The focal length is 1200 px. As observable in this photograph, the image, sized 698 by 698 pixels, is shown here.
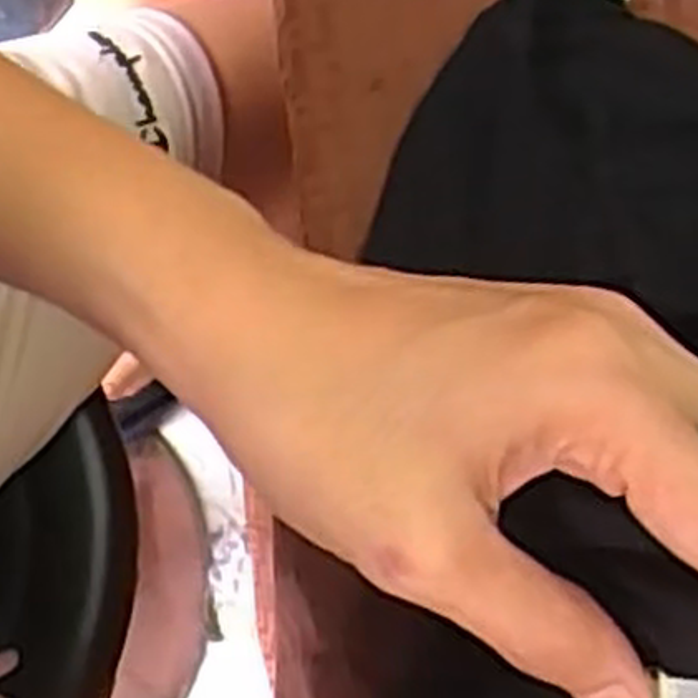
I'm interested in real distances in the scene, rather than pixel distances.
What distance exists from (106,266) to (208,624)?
0.818m

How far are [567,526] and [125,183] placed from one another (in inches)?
4.81

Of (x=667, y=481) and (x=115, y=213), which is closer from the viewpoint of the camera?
(x=667, y=481)

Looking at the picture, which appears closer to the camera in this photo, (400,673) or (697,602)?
(697,602)

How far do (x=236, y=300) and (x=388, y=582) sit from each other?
2.50 inches

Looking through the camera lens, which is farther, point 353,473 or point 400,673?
point 400,673

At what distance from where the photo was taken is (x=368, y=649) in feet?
1.346

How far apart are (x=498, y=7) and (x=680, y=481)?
9.40 inches

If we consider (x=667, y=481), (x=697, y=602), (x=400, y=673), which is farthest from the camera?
(x=400, y=673)

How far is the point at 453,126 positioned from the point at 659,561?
190 millimetres

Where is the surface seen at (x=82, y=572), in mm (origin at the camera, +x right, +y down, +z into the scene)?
(-129, 108, 586)

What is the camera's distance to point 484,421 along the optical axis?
0.235m

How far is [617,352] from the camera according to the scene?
23.5 centimetres

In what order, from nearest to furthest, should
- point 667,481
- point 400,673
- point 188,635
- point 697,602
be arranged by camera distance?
1. point 667,481
2. point 697,602
3. point 400,673
4. point 188,635

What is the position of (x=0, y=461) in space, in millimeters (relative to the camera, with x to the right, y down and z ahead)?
(-159, 52, 543)

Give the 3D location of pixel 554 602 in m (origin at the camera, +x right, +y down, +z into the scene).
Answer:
(0.040, 0.050, 0.257)

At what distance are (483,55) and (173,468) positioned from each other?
2.332ft

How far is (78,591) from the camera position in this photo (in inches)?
23.03

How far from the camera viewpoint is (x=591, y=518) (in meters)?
0.271

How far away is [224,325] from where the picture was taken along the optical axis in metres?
0.249

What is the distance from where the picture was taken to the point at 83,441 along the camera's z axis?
586mm

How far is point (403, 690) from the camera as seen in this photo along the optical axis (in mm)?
400

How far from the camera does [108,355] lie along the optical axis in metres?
0.572
